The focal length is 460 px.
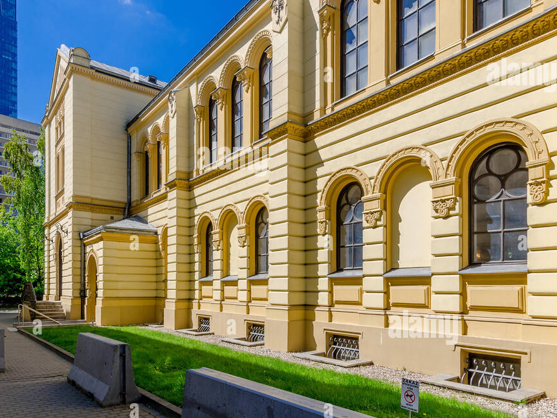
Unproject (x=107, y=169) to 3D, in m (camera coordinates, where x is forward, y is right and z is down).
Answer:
(25.83, -9.85, -2.29)

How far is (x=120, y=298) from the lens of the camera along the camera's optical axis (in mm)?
21592

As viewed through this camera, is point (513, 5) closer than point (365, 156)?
Yes

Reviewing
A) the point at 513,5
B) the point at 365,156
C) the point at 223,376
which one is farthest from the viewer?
the point at 365,156

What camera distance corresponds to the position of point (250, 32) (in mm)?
16664

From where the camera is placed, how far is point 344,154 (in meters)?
12.7

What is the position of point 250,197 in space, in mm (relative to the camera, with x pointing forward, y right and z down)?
(16166, -1003, -406)

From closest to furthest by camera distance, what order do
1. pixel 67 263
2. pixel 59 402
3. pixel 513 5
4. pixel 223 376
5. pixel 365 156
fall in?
pixel 223 376 < pixel 59 402 < pixel 513 5 < pixel 365 156 < pixel 67 263

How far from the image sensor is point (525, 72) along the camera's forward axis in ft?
29.5

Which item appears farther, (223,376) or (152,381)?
(152,381)

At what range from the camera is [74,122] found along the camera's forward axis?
80.8ft

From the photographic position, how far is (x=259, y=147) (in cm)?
1583

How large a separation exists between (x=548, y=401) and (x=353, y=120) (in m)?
7.31

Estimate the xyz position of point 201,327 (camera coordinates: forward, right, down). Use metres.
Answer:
(18.70, -3.14, 4.77)

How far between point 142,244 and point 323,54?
13.3 meters

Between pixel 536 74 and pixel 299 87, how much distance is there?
6747 millimetres

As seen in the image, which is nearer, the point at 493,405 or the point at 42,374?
the point at 493,405

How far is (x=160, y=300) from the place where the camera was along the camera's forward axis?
22.4 metres

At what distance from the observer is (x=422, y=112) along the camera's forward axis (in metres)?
10.8

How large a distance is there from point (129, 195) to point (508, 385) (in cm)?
2205

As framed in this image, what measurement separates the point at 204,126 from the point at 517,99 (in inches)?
516

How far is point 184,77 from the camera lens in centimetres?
2090

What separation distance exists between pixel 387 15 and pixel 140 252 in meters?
15.7
